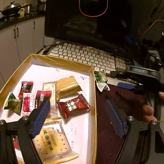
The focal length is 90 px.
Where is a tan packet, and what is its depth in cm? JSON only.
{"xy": [67, 85], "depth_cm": 23.2}
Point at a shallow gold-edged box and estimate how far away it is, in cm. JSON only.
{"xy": [94, 97], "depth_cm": 21.5}
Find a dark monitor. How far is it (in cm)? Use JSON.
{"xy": [107, 16], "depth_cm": 28.9}
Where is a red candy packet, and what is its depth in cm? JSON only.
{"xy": [73, 105], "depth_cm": 19.7}
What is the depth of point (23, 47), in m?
1.087
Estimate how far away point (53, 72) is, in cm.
30.0
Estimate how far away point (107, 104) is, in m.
0.106
